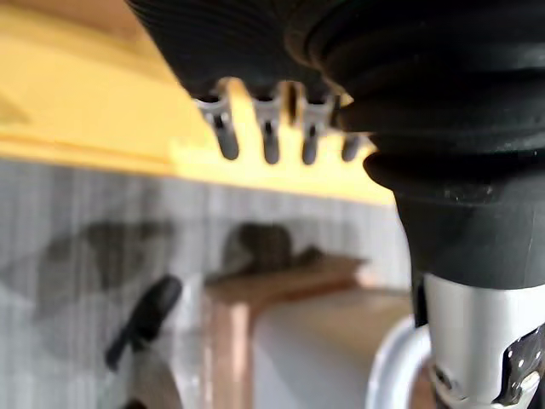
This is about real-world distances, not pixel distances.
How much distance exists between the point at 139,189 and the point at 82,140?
0.25 metres

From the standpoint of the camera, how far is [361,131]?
0.233 ft

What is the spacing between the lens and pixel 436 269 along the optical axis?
8.0cm

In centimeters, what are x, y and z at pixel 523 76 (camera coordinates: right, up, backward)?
(4.4, 2.5, -4.6)

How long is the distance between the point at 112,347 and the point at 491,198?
610 millimetres

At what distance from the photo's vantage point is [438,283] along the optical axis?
8.5 cm

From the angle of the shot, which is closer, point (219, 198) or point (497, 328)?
point (497, 328)

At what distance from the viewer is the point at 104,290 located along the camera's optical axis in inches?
18.91

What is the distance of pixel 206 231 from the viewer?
1.901ft

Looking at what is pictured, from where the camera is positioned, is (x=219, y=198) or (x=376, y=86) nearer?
(x=376, y=86)

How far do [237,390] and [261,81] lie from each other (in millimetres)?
450

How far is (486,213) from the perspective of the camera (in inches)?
2.39

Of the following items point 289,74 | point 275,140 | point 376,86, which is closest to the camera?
point 376,86

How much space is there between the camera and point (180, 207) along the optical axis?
1.815 feet

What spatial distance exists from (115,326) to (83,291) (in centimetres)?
8.7

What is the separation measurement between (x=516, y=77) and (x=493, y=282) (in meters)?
0.05

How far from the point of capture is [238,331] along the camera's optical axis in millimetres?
408

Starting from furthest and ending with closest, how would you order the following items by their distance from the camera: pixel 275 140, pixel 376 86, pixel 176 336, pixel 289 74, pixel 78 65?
1. pixel 176 336
2. pixel 78 65
3. pixel 275 140
4. pixel 289 74
5. pixel 376 86

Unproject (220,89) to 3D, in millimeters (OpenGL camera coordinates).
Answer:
(-27, 55, -115)

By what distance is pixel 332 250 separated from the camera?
775 millimetres

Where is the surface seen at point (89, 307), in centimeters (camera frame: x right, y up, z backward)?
(-34.8, -17.4, -46.9)

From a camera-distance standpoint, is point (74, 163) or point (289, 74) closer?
point (289, 74)

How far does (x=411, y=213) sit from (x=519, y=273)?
2.8 centimetres
